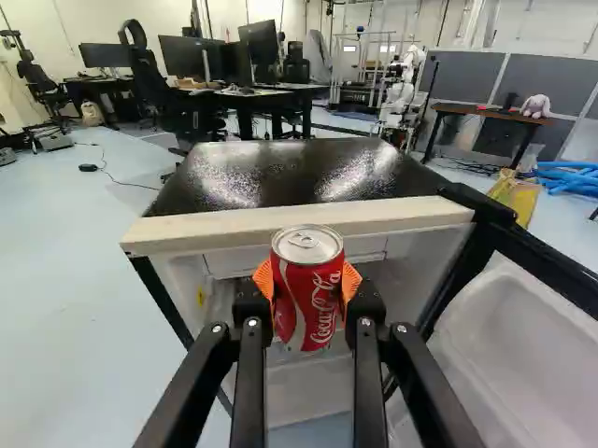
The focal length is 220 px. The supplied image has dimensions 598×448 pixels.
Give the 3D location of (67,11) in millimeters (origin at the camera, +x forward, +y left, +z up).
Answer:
(3435, 4059, 3777)

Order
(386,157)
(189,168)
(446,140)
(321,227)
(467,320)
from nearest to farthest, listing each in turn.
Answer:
(321,227) < (467,320) < (189,168) < (386,157) < (446,140)

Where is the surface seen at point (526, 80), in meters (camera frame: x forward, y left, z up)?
(2.344, -2.399, 1.687)

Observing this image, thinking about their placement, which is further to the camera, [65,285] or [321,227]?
[65,285]

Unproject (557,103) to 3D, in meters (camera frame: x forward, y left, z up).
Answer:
(2.288, -2.699, 1.421)

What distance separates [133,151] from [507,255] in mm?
3913

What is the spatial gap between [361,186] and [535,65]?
3465 mm

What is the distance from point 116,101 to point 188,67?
319.1 cm

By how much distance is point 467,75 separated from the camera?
8.431 ft

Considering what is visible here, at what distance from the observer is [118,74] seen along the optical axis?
363.4 centimetres

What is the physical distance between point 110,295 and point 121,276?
12.9 cm

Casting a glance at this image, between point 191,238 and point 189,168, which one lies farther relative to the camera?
point 189,168

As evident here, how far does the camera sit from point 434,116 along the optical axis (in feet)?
9.417

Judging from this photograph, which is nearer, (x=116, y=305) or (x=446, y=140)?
(x=116, y=305)

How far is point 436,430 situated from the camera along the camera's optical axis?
83 millimetres

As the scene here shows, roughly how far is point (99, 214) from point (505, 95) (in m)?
4.251

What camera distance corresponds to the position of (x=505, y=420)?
0.842 feet

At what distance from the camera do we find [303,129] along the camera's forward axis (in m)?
2.514

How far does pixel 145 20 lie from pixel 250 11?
244.9 centimetres

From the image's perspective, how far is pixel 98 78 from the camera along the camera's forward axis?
144.85 inches

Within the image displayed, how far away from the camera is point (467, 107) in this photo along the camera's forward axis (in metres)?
2.434

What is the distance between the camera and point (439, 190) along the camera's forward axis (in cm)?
33.5

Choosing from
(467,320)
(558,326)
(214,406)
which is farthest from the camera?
(214,406)
